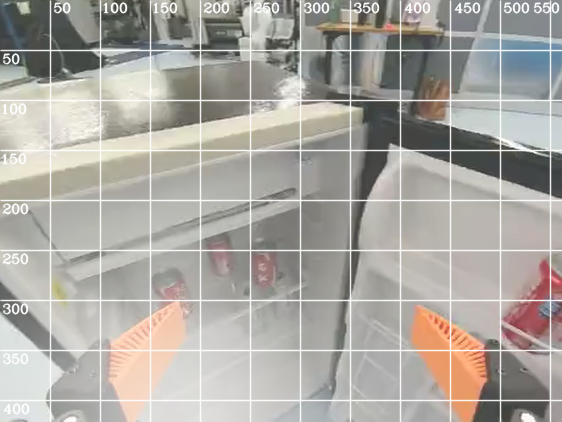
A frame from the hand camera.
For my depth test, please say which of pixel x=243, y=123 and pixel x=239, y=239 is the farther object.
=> pixel x=239, y=239
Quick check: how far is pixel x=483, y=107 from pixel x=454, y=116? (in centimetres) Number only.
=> 49
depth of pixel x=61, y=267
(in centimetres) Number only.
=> 37
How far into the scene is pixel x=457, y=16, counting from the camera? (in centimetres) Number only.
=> 279
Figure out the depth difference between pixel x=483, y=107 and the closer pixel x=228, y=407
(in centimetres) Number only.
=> 231
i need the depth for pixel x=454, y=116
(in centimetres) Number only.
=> 289
